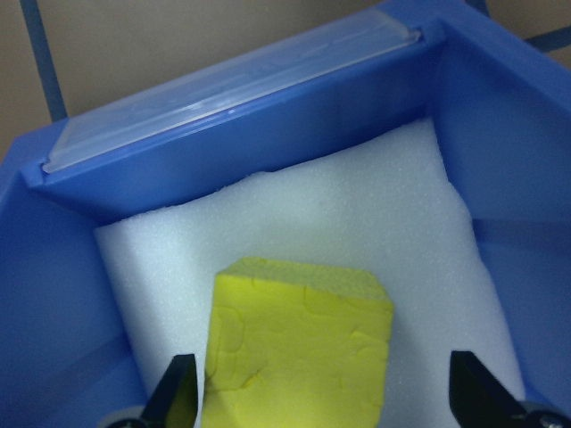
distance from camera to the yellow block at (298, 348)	0.134 m
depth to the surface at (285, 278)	0.143 m
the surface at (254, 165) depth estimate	0.190 m
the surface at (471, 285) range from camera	0.186 m
